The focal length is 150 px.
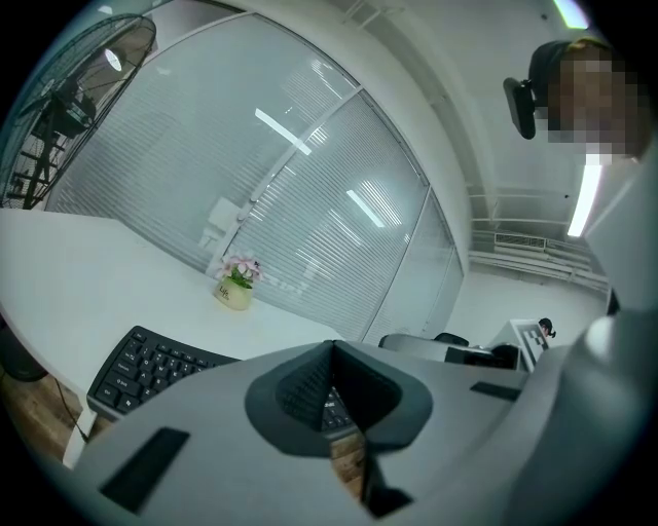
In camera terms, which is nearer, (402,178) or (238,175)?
(238,175)

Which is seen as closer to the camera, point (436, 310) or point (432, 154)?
point (432, 154)

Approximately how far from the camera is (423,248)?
1.313 m

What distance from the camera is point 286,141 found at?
59.5 cm

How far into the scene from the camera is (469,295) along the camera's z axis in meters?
1.955

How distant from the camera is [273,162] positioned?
1.952ft

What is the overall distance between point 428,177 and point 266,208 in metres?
1.422

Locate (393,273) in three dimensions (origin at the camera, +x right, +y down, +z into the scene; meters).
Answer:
(0.486, 0.065, 1.134)

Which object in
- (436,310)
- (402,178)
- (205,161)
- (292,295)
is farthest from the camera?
(436,310)

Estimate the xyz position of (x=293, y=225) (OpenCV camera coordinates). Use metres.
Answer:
(-0.171, -0.189, 0.708)

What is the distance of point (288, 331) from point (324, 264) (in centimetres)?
40.9

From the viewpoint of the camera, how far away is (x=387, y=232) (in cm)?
103.3

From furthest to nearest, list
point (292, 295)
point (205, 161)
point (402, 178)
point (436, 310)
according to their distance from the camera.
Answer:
point (436, 310) > point (402, 178) > point (292, 295) > point (205, 161)

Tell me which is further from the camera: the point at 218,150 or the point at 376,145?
the point at 376,145

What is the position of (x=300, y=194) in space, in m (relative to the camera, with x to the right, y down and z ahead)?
(-0.139, -0.341, 0.698)

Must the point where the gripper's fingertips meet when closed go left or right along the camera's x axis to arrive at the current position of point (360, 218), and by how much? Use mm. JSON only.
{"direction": "right", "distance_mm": 175}

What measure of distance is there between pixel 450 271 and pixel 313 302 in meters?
1.936

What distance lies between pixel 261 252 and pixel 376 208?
0.746m

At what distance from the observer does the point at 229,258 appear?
39.8 cm

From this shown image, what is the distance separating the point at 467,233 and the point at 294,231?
259.4cm

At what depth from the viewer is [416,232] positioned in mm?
1224

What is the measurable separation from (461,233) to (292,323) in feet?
7.757

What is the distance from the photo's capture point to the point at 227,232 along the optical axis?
561 mm

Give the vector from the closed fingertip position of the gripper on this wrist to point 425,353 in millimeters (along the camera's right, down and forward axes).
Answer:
(74, 23, 1)

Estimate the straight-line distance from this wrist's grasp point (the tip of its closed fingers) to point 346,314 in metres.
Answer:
0.906

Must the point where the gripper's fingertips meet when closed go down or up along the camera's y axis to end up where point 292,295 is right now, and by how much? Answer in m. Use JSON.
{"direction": "down", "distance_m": 0.099}

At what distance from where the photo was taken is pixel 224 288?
43.1 centimetres
